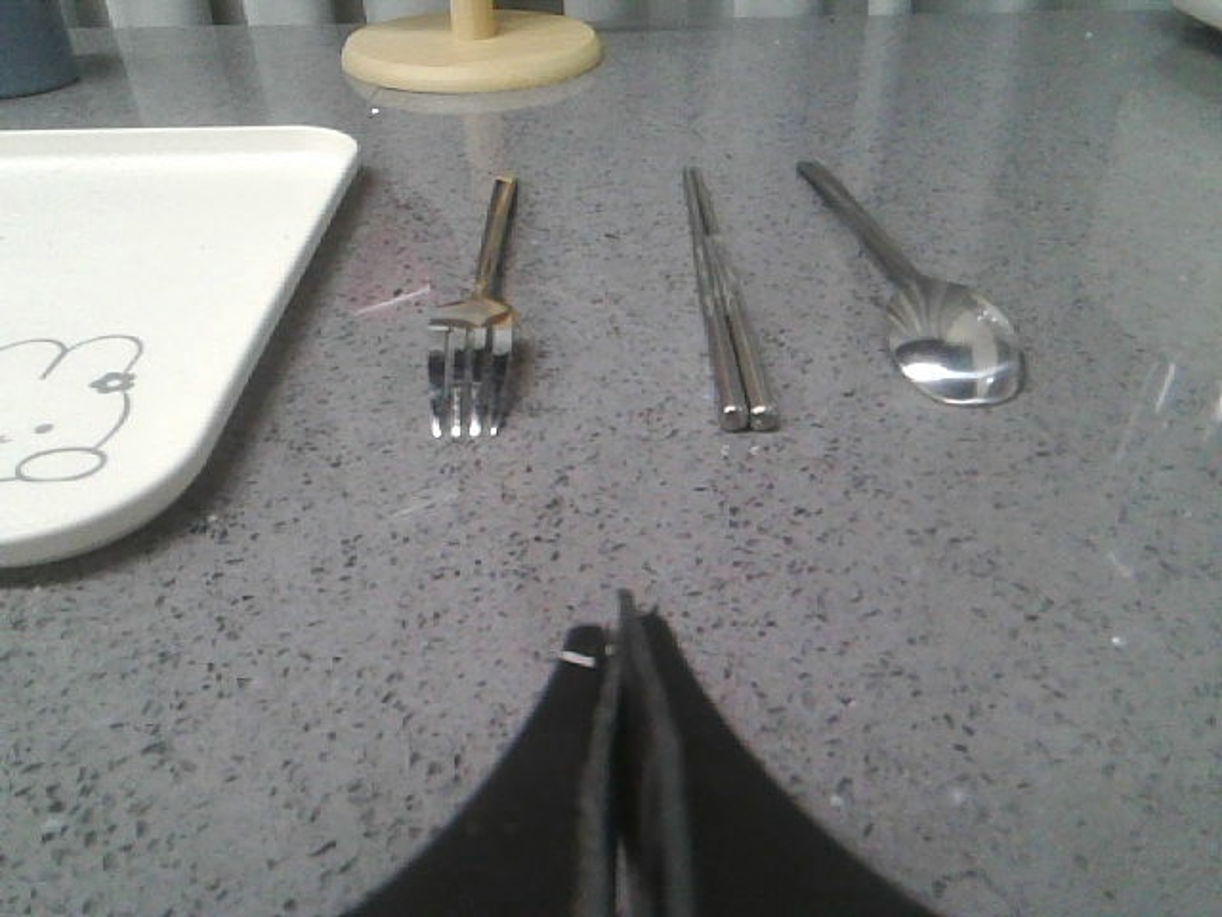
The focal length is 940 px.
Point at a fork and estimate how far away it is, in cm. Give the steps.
Position in the image: (468, 329)
Edge pixels: (442, 306), (510, 306)
Apparent size = 510 − 442 = 68 px
True size ≈ 1.9 cm
Distance = focal length × true size ÷ apparent size = 940 × 1.9 ÷ 68 = 26.3 cm
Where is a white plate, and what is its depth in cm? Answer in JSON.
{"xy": [159, 247], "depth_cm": 33.3}
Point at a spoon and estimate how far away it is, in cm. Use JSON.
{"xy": [957, 348], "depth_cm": 27.1}
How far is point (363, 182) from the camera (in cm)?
39.0
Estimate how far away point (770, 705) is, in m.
0.170
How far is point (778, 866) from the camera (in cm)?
6.6
